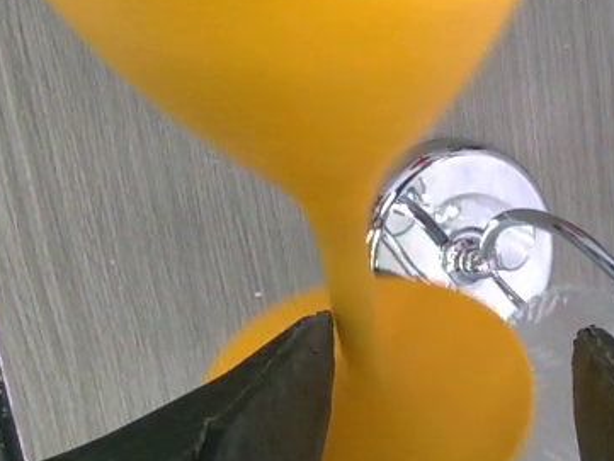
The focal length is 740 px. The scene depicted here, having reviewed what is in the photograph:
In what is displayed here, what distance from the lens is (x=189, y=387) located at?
16.50 inches

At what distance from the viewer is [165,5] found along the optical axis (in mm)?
83

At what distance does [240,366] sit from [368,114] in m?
0.045

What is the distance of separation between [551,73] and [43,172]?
31.5 centimetres

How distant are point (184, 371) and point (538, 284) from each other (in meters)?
0.227

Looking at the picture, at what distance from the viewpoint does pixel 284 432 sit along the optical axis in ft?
0.367

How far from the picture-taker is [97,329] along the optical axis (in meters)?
0.401

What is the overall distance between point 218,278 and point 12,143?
11.7cm

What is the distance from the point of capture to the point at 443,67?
0.314ft

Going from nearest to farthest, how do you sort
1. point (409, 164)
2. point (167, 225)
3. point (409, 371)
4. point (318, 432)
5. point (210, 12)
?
point (210, 12), point (318, 432), point (409, 371), point (167, 225), point (409, 164)

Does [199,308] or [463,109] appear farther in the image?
[463,109]

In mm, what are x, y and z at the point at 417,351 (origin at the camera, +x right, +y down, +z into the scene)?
(25, 27, 164)

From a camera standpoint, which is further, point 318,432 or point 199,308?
point 199,308

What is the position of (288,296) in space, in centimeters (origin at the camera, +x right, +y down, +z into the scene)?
(-0.9, 3.8, 43.3)

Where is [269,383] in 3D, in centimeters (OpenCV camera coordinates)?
(-0.5, 2.2, 10.8)

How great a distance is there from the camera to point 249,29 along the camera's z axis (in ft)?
0.273

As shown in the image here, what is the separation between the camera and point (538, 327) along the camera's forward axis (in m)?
0.199

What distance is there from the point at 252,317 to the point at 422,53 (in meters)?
0.347

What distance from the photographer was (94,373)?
40.2 cm

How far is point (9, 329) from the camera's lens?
38.8 cm

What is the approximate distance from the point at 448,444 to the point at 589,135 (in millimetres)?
409

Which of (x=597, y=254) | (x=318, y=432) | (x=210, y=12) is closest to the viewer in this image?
(x=210, y=12)
